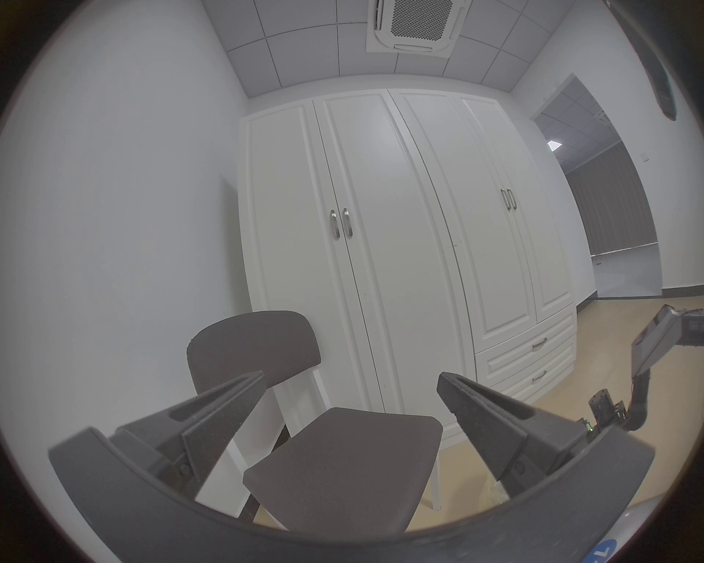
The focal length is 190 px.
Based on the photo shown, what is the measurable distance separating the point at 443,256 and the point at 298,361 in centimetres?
62.4

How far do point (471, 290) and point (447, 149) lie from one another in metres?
0.641

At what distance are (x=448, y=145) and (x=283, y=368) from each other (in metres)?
1.101

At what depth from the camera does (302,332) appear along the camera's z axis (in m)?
0.583

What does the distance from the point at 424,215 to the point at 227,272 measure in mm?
939

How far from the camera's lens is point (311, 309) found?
0.656 m

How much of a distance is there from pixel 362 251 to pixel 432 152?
1.848ft

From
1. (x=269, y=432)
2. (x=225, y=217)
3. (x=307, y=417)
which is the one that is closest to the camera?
(x=307, y=417)

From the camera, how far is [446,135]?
70.7 centimetres

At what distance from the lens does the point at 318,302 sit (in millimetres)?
658

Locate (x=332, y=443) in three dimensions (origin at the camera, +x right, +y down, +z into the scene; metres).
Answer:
(-0.049, 0.405, 0.387)

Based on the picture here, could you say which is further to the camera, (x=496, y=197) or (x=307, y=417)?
(x=496, y=197)

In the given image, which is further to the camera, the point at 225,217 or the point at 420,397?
the point at 225,217

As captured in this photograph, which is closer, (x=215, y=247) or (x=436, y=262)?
(x=436, y=262)

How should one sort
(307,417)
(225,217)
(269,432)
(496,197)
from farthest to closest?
(225,217)
(269,432)
(496,197)
(307,417)

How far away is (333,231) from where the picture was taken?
26.48 inches

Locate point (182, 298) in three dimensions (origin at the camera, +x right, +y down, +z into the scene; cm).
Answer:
(-59.7, 5.8, 53.2)

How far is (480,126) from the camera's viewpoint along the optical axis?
0.716 metres

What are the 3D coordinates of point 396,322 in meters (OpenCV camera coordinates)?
(0.157, 0.144, 0.658)

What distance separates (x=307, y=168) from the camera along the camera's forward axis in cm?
68.9

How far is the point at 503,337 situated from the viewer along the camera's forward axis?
2.153ft

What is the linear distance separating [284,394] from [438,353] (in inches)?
23.76

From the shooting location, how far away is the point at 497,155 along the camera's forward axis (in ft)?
2.321
